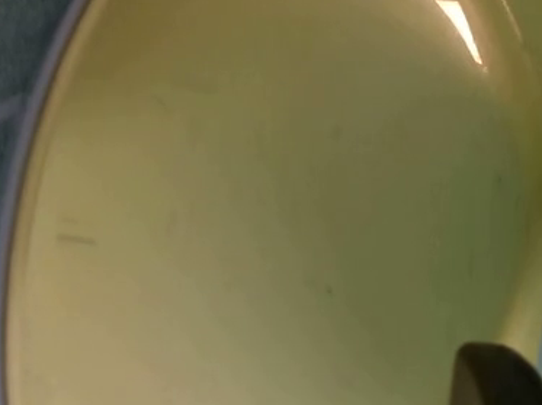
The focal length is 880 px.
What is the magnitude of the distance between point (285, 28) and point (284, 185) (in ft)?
0.111

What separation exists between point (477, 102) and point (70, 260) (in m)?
0.126

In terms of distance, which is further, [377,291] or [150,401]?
[377,291]

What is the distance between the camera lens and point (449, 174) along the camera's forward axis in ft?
0.761

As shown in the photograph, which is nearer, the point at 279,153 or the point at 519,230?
the point at 279,153

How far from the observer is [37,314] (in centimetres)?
15.2

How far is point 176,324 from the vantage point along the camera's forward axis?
0.175 m

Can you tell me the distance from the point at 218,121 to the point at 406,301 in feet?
0.249

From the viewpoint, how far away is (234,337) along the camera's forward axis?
0.612ft

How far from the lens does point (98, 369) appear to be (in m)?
0.162

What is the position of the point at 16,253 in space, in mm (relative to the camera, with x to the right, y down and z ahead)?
(-40, 8, 137)

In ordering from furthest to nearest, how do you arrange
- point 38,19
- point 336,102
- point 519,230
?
point 519,230
point 336,102
point 38,19

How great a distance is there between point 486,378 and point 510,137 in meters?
0.154

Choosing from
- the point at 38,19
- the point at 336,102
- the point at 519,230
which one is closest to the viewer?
the point at 38,19

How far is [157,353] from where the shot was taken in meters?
0.172

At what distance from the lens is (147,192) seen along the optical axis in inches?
6.61

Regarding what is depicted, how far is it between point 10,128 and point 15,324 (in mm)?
38

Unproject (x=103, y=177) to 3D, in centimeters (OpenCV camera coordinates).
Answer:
(-3.1, -0.5, 16.1)

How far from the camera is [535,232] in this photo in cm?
25.7

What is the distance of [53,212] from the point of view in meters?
0.153

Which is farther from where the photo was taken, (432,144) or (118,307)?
(432,144)

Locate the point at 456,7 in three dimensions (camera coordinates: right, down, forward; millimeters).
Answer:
(47, -49, 225)

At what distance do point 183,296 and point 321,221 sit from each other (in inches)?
1.65
